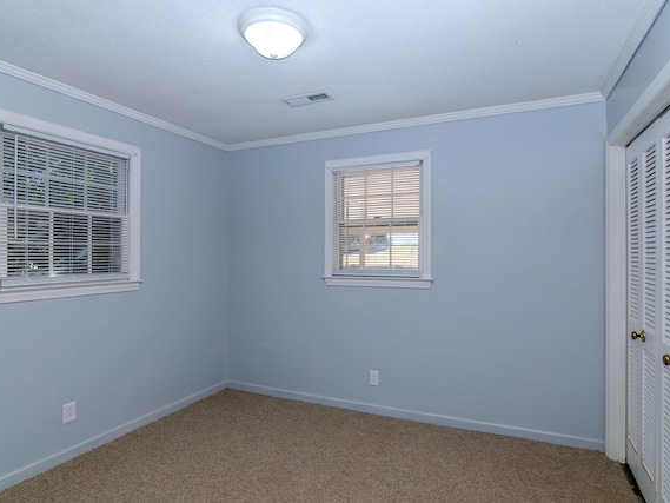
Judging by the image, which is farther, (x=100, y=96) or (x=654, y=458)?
(x=100, y=96)

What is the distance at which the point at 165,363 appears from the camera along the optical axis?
3498 millimetres

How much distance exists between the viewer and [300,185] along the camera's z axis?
12.6 ft

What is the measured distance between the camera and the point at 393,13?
188cm

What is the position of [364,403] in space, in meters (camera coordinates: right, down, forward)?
(0.26, 1.33, 3.55)

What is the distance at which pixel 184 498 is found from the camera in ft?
7.57

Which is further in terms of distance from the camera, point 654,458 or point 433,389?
point 433,389

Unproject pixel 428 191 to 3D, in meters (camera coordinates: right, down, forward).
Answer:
(0.76, -0.49, 3.30)

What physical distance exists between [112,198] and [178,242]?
0.67 m

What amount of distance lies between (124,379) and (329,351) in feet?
5.45

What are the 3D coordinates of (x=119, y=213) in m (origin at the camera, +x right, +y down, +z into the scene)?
(-1.65, -0.29, 3.15)

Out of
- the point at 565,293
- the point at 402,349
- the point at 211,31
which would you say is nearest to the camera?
the point at 211,31

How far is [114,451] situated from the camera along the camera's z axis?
9.35ft

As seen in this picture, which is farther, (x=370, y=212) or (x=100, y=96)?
(x=370, y=212)

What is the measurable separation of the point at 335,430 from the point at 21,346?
2.18 meters

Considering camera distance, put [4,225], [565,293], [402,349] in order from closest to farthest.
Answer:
[4,225]
[565,293]
[402,349]

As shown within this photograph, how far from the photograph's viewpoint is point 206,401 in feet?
12.5

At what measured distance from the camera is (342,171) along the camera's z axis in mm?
3699

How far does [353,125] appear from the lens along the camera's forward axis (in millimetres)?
3536

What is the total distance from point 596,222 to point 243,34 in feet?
8.40

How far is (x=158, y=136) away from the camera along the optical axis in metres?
3.43

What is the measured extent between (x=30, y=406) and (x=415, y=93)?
3206 millimetres

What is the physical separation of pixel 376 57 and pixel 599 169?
5.79ft
